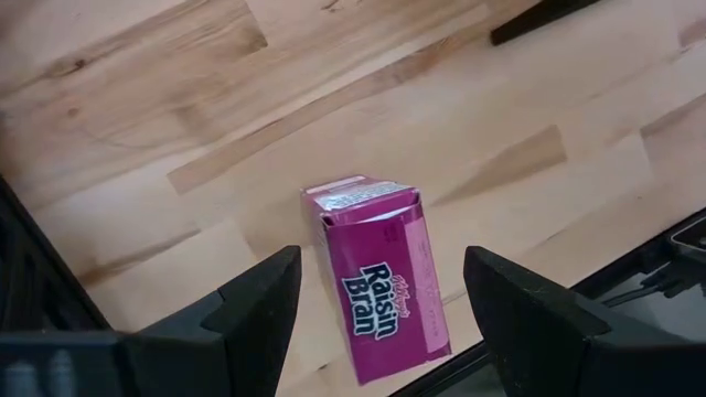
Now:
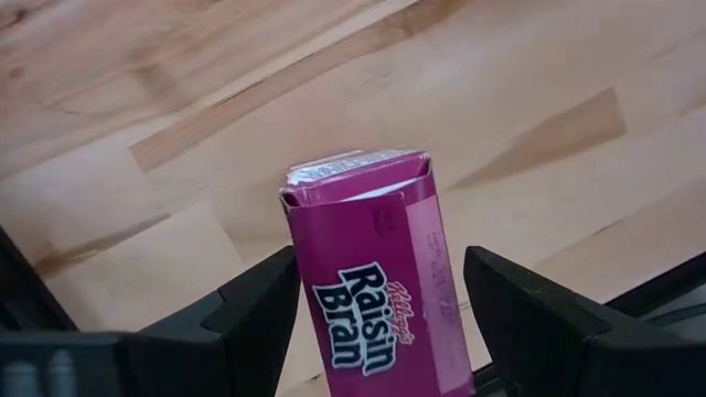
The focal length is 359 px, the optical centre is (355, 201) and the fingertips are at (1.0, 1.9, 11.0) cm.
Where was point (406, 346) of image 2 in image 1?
[404, 319]
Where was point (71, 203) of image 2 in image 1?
[113, 222]
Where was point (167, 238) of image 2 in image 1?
[196, 250]
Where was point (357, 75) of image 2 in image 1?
[358, 114]
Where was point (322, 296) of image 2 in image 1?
[348, 285]
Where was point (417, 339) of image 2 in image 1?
[412, 314]
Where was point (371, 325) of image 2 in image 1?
[381, 305]
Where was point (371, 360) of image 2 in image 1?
[381, 328]
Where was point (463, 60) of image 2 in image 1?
[443, 102]
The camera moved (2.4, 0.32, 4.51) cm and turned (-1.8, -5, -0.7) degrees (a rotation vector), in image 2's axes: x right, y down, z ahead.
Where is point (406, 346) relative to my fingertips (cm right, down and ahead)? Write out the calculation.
In image 1: (404, 319)
Lens distortion: small
Corrected for the turn = (404, 319) rotated by (1.8, 5, 0.7) degrees = (434, 309)
Disparity in y = 309 - 346 = -37 px
Pixels from centre = 309 - 201 = 108 px
Depth = (focal length * move down - pixels from centre * move ahead) / disparity = (359 * 0.32 - 108 * 4.51) / (-37) = (114.88 - 487.08) / (-37) = -372.2 / (-37) = 10.1 cm
Right of the camera = (x - centre x) * depth / focal length = (406 - 355) * 10.1 / 359 = 1.4 cm
Down from the camera = (y - centre y) * depth / focal length = (346 - 201) * 10.1 / 359 = 4.1 cm
Offset = (right, down, depth) - fingertips = (1.4, 4.1, 10.1) - (1.0, 1.9, 11.0) = (0.4, 2.2, -0.9) cm
Between the fingers? maybe
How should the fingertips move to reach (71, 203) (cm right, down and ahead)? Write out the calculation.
In image 1: (113, 222)
Lens distortion: small
Corrected for the turn = (113, 222) rotated by (1.8, 5, 0.7) degrees = (156, 207)
Disparity in x = 156 - 71 = 85 px
Pixels from centre = 156 - 355 = -199 px
Depth = (focal length * move right - pixels from centre * move ahead) / disparity = (359 * 2.4 - (-199) * 4.51) / 85 = (861.6 - (-897.49)) / 85 = 1759.09 / 85 = 20.7 cm
Right of the camera: about -16.6 cm
Down from the camera: about 0.1 cm
Offset = (right, down, depth) - fingertips = (-16.6, 0.1, 20.7) - (1.0, 1.9, 11.0) = (-17.6, -1.8, 9.7) cm
Between the fingers? no
